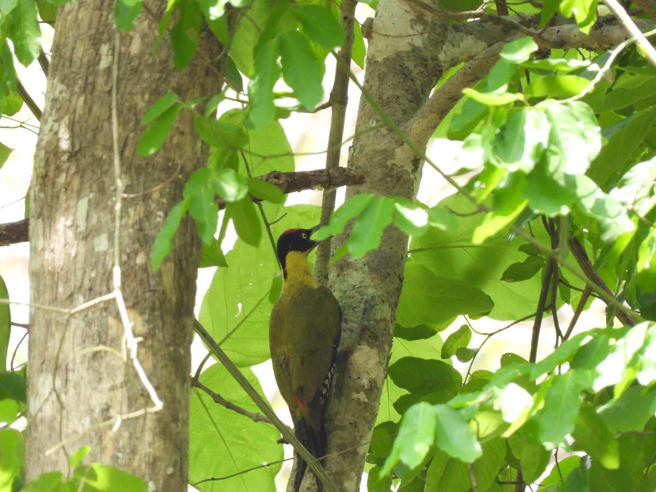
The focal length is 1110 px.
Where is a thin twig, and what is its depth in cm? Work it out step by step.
Pixel: (229, 403)
Endpoints: (191, 382), (270, 423)
Apparent size = sqrt((270 - 191)^2 + (423 - 382)^2) = 89 px
Actual size ≈ 9.4 cm
Distance from the camera = focal length * actual size / apparent size = 1110 * 9.4 / 89 = 117.2 cm
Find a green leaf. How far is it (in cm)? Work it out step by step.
Pixel: (437, 298)
Endpoints: (400, 295), (491, 302)
Apparent size = sqrt((491 - 400)^2 + (302 - 295)^2) = 91 px
Actual size ≈ 10.9 cm
Distance from the camera = focal length * actual size / apparent size = 1110 * 10.9 / 91 = 133.0 cm
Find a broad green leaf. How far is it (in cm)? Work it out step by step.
Pixel: (248, 293)
Endpoints: (224, 350), (286, 206)
Apparent size = sqrt((286 - 224)^2 + (350 - 206)^2) = 157 px
Actual size ≈ 19.6 cm
Distance from the camera = focal length * actual size / apparent size = 1110 * 19.6 / 157 = 138.6 cm
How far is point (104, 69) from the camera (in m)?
0.974
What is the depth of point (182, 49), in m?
0.959
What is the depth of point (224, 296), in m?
1.386
